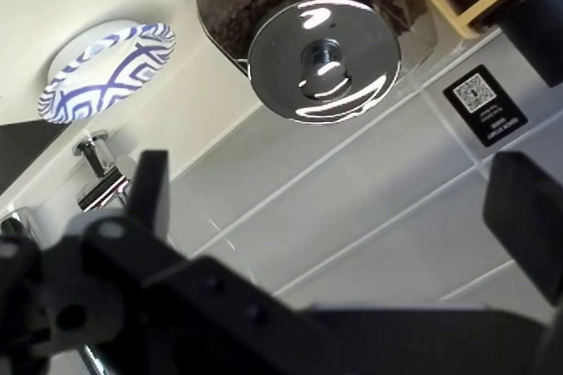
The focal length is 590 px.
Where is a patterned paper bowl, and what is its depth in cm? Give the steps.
Location: (115, 56)
Edge pixels: (38, 103), (169, 28)
Span in the image = sqrt((169 - 38)^2 + (103 - 28)^2) = 151 px
Physical span ≈ 14.0 cm
Depth = focal length * physical span / span in the image = 590 * 14.0 / 151 = 54.7 cm
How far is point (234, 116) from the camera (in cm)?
77.6
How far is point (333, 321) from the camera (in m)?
0.091
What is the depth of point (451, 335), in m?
0.090
